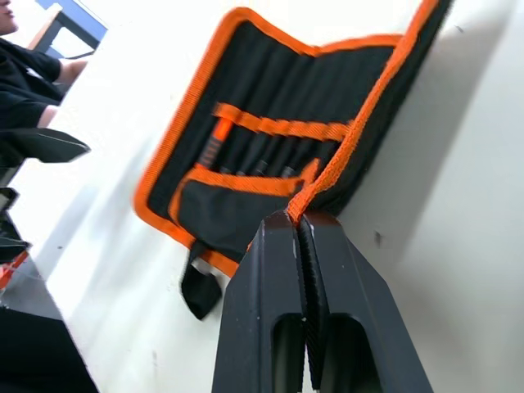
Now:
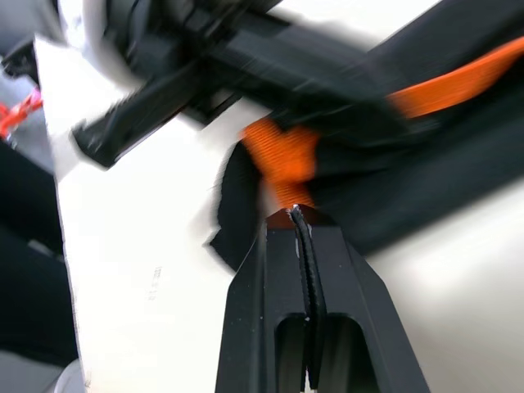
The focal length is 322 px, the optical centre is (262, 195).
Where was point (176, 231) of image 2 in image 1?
[145, 318]
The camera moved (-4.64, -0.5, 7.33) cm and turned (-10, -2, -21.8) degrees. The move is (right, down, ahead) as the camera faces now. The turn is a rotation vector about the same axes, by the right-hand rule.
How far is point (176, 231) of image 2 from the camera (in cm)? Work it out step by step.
Same point in image 1: (145, 318)
Lens distortion: small
Corrected for the turn = (145, 318) rotated by (10, 2, 21.8) degrees = (136, 211)
Shift in x = 136 - 176 = -40 px
Pixels from centre = 136 - 262 = -126 px
Depth = (focal length * move right - pixels from centre * move ahead) / shift = (322 * (-4.64) - (-126) * 7.33) / (-40) = (-1494.08 - (-923.58)) / (-40) = -570.5 / (-40) = 14.3 cm
